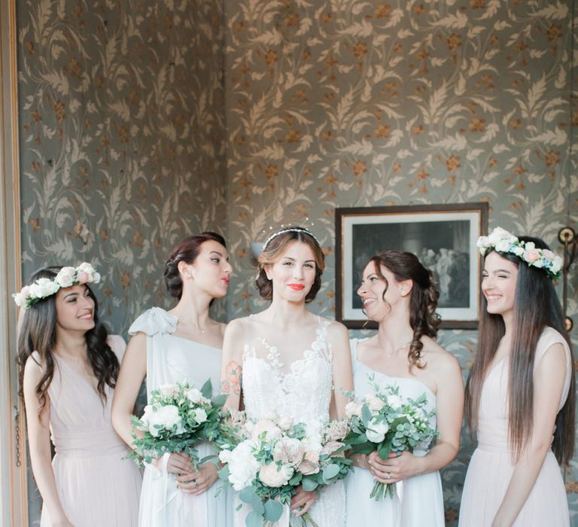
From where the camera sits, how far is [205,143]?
470 centimetres

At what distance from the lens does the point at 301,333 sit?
2531 millimetres

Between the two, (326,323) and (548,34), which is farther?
(548,34)

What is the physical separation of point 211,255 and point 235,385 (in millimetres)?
667

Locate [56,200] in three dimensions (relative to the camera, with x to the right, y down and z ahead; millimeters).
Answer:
(-1038, -281, 3021)

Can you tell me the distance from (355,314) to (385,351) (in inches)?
74.9

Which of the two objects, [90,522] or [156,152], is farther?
[156,152]

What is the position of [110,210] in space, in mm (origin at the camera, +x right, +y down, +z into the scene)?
(-915, -272, 3459)

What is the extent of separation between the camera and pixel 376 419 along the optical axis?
85.9 inches

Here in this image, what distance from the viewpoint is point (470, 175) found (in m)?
4.49

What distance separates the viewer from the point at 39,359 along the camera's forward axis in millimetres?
2561

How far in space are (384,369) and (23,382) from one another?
141 centimetres

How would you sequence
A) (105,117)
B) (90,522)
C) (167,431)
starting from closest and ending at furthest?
(167,431) < (90,522) < (105,117)

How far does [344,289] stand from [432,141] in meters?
1.18

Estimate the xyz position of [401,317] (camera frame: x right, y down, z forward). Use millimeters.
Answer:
(470, 225, 2820)

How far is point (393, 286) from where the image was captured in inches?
110

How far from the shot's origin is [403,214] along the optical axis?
181 inches

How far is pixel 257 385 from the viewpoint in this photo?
2410 millimetres

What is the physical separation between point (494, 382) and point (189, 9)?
3.19 meters

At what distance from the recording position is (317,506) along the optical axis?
2.33 meters

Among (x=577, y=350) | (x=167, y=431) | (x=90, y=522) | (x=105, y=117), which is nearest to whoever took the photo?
(x=167, y=431)

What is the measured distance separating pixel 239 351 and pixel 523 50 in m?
3.07
